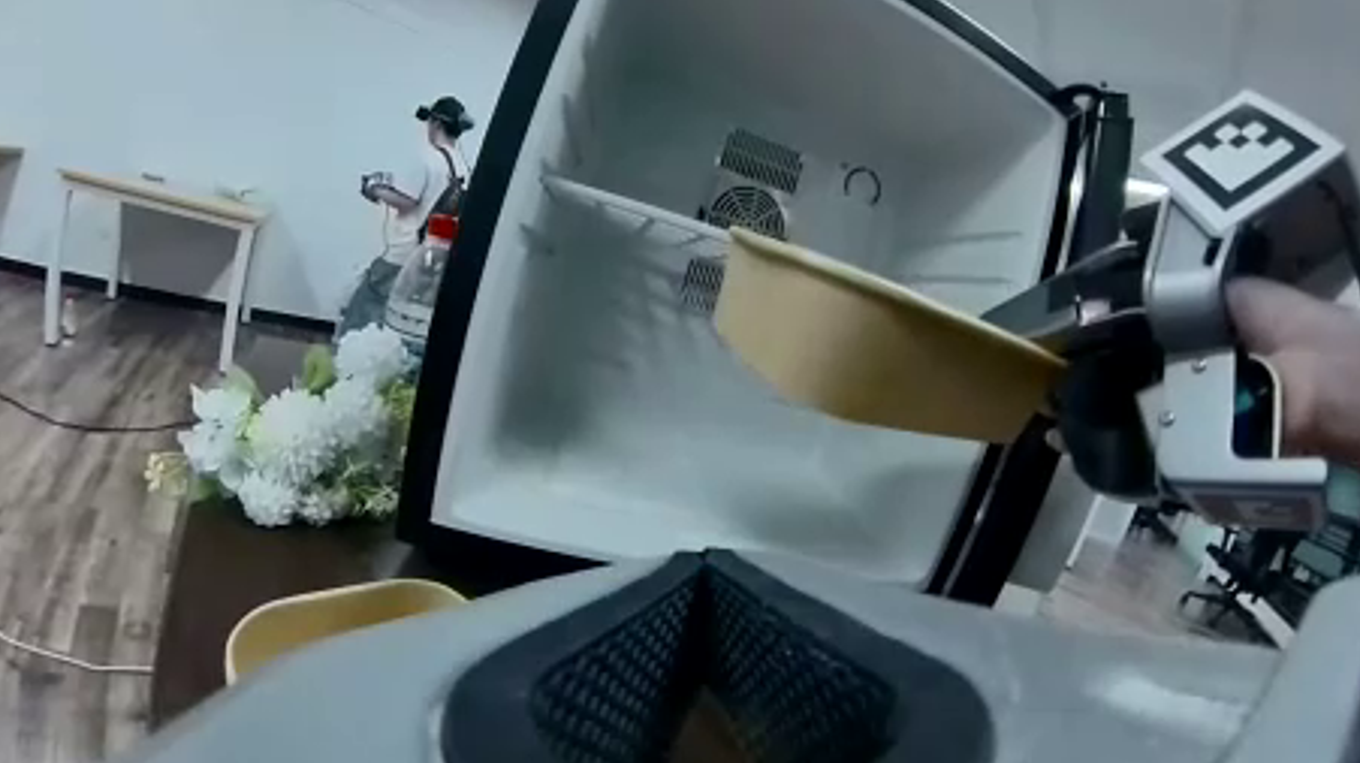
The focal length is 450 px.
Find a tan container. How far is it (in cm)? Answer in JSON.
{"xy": [854, 348], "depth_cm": 15.7}
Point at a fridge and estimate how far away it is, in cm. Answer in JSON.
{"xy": [713, 64], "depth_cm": 41.9}
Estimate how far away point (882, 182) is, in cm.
51.2
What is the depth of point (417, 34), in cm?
241.0
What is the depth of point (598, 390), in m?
0.467
